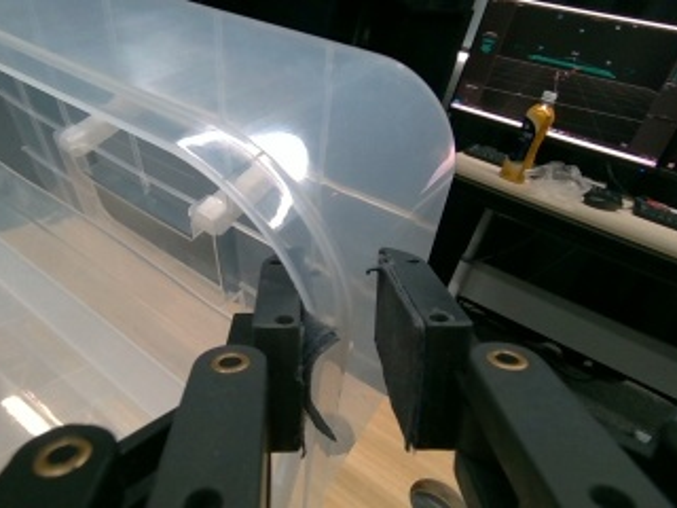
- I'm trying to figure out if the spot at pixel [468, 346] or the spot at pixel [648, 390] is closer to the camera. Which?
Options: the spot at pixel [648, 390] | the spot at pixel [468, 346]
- the spot at pixel [468, 346]
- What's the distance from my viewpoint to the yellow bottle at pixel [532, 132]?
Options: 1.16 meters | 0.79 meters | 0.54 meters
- 1.16 meters
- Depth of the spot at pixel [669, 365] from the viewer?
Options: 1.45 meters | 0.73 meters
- 1.45 meters
